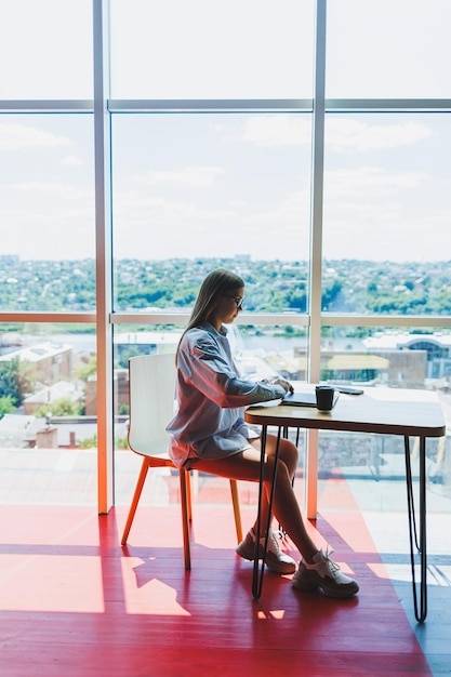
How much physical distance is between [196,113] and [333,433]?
5.72ft

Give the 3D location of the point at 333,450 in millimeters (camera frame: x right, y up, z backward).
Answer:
(546, -565, -3191)

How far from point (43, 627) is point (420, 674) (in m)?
1.24

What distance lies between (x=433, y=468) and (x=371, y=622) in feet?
3.87

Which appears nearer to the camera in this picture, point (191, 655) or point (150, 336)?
point (191, 655)

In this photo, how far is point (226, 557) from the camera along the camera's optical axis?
272 centimetres

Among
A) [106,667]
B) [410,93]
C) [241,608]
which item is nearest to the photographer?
[106,667]

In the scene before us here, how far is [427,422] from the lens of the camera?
2.12 m

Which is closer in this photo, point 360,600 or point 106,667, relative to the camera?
point 106,667

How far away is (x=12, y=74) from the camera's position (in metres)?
3.12

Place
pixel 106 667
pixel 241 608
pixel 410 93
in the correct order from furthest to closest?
pixel 410 93
pixel 241 608
pixel 106 667

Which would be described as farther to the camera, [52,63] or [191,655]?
[52,63]

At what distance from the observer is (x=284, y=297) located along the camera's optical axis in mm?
3191

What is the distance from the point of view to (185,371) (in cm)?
253

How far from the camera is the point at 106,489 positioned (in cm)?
321

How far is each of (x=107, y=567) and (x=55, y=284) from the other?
1405mm

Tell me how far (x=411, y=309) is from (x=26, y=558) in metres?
2.13

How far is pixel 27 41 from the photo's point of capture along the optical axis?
312cm

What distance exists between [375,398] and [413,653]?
36.4 inches

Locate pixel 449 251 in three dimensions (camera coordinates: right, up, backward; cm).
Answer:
(111, 43, -314)

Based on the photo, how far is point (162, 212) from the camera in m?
3.21

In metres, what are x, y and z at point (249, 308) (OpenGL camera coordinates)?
(0.12, 0.15, -3.21)

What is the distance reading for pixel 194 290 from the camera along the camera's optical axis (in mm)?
3221
